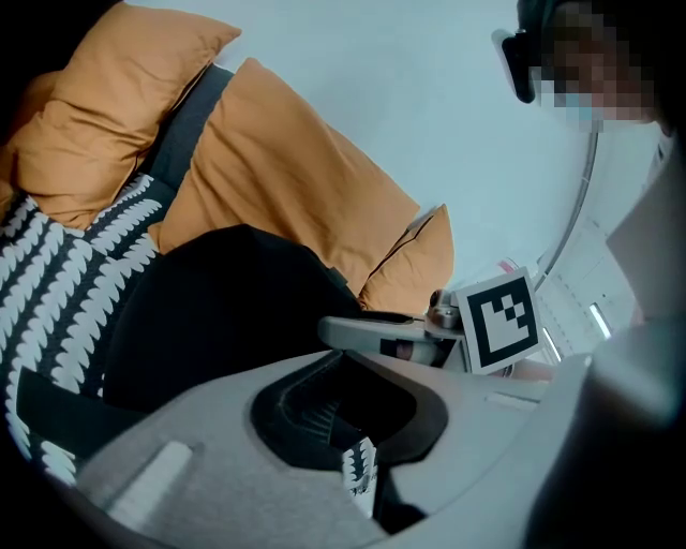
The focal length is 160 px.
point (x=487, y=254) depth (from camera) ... 37.0 in
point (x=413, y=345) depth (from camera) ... 4.5 in
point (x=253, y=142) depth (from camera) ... 7.1 in
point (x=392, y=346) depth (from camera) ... 4.7 in
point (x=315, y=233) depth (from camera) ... 11.2 in
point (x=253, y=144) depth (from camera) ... 7.1 in
